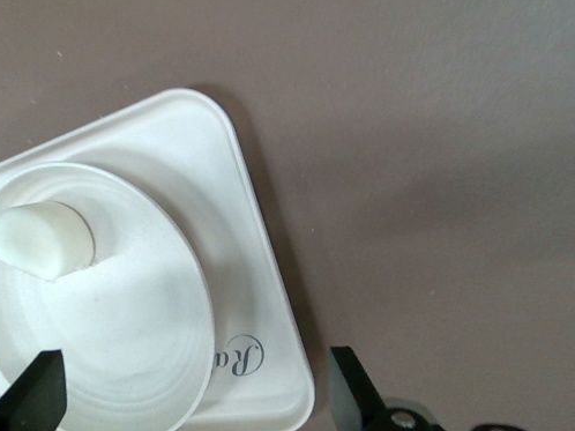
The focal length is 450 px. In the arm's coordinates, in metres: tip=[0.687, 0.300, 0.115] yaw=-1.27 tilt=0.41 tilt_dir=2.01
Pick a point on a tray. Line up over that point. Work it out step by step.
Tray: at (247, 250)
Where the gripper would land: (283, 262)
Gap right in the picture ≈ -0.022 m
Gap up in the picture ≈ 0.007 m
Picture right, in the arm's axes = (cos(yaw), sin(yaw)) = (cos(-1.27), sin(-1.27)) = (0.296, -0.955)
Picture up, in the arm's axes = (-sin(yaw), cos(yaw)) = (0.955, 0.296)
Move = gap right · picture right + gap up · picture up = -0.022 · (0.296, -0.955) + 0.007 · (0.955, 0.296) = (0.000, 0.023) m
Target = tip + move = (0.687, 0.300) + (0.000, 0.023) = (0.687, 0.323) m
Distance to move = √(0.000² + 0.023²) = 0.023 m
Lined up already (within 0.02 m)? 0.023 ≥ 0.02, so no
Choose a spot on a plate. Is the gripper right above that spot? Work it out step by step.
Plate: at (107, 318)
Where the gripper would land: (283, 262)
Gap right in the picture ≈ -0.128 m
Gap up in the picture ≈ -0.056 m
Picture right, in the arm's axes = (cos(yaw), sin(yaw)) = (cos(-1.27), sin(-1.27)) = (0.296, -0.955)
Picture up, in the arm's axes = (-sin(yaw), cos(yaw)) = (0.955, 0.296)
Move = gap right · picture right + gap up · picture up = -0.128 · (0.296, -0.955) + (-0.056) · (0.955, 0.296) = (-0.091, 0.106) m
Target = tip + move = (0.687, 0.300) + (-0.091, 0.106) = (0.596, 0.406) m
Distance to move = √((-0.091)² + 0.106²) = 0.140 m
Lined up (within 0.02 m)? 0.140 ≥ 0.02, so no
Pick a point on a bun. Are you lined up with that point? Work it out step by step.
Bun: at (42, 237)
Where the gripper would land: (283, 262)
Gap right in the picture ≈ -0.153 m
Gap up in the picture ≈ 0.010 m
Picture right, in the arm's axes = (cos(yaw), sin(yaw)) = (cos(-1.27), sin(-1.27)) = (0.296, -0.955)
Picture up, in the arm's axes = (-sin(yaw), cos(yaw)) = (0.955, 0.296)
Move = gap right · picture right + gap up · picture up = -0.153 · (0.296, -0.955) + 0.010 · (0.955, 0.296) = (-0.036, 0.149) m
Target = tip + move = (0.687, 0.300) + (-0.036, 0.149) = (0.651, 0.449) m
Distance to move = √((-0.036)² + 0.149²) = 0.153 m
Lined up (within 0.02 m)? 0.153 ≥ 0.02, so no
